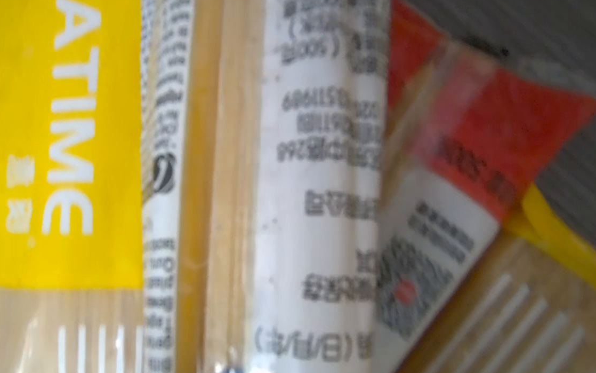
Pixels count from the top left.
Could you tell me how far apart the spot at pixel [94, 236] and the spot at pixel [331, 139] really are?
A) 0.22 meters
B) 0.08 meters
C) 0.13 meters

B

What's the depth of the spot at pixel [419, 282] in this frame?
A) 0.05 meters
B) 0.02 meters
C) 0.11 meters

C

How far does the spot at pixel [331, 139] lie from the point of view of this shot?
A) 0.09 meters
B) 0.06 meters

B

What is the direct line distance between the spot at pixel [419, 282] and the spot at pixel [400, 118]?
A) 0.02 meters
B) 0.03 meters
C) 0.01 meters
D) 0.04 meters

D

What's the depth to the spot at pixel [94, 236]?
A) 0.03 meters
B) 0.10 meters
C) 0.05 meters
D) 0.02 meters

B

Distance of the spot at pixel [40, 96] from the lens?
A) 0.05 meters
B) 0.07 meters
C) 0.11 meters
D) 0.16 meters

C

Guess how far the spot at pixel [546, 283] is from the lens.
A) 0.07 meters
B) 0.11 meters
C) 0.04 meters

B

